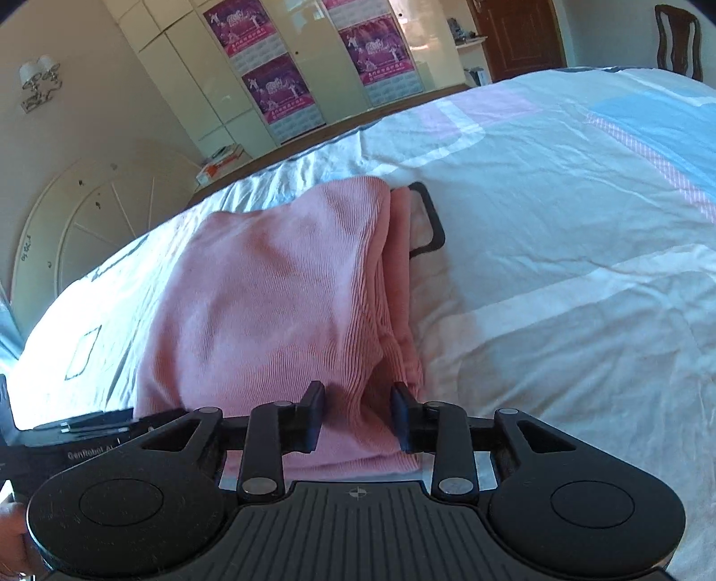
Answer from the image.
> Give the range difference of pixel (104, 318) relative to pixel (308, 312).
a. 0.201 metres b. 0.133 metres c. 0.305 metres d. 0.461 metres
c.
> camera to pixel (189, 158) distance pls
a. 2.089 metres b. 1.163 metres c. 3.751 metres d. 0.648 metres
a.
> Camera distance of pixel (466, 214)?
a. 0.511 metres b. 0.257 metres
b.
> Which is closer to the camera if you compare pixel (507, 433) and pixel (639, 280)?
a. pixel (639, 280) b. pixel (507, 433)
b.
> Give me the depth of pixel (312, 565).
a. 0.078 metres b. 0.039 metres
b.
